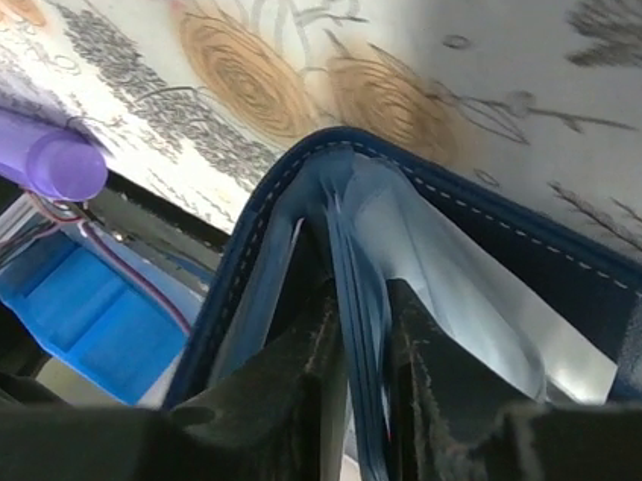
**Not the pixel distance, the real one: how far is the spot at 402,330 from the spot at 72,243 (mm)? Number only.**
861

**Compute the depth of the spot at 402,330 in camera coordinates. I need it in mm. Number only.**
109

**I'd like the distance from the camera to the spot at 97,62. I need it in mm. Number only.**
200

**camera to the spot at 72,243 longer than camera to the spot at 524,34? Reply YES or NO.**
YES

**Is the spot at 399,160 in excess of 190 millimeters from the lens? Reply YES or NO.**
NO

